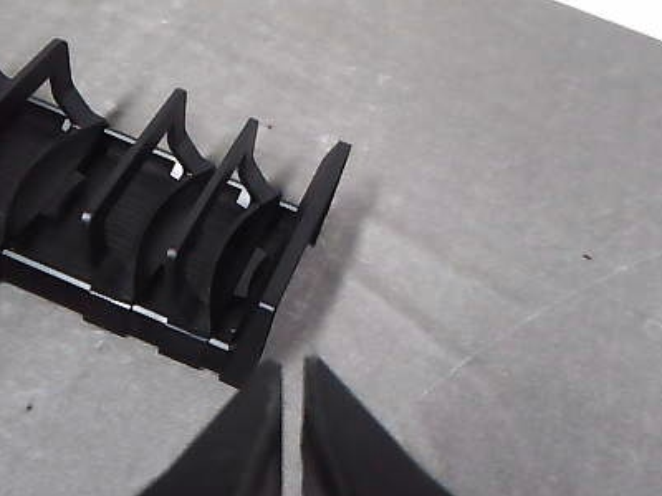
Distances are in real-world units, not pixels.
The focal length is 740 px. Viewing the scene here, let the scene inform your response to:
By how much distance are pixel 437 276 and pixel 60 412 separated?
22.9 cm

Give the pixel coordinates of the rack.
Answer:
(60,184)

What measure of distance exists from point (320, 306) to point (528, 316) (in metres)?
0.13

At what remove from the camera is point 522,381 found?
0.43 m

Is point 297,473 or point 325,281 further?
point 325,281

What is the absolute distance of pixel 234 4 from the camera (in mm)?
573

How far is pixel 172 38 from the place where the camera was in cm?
53.1

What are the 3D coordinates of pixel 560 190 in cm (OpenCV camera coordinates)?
(16.0, -4.0, 53.1)

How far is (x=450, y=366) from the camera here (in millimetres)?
423

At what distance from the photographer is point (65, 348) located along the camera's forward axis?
373 mm

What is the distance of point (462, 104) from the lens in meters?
0.56

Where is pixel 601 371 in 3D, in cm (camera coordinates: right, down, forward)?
(15.5, 7.1, 44.6)

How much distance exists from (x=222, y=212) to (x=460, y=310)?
0.499ft

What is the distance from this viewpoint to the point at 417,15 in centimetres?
62.2

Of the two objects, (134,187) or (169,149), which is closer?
(134,187)

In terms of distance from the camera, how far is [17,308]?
0.38 m

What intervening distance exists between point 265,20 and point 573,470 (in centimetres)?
38.0
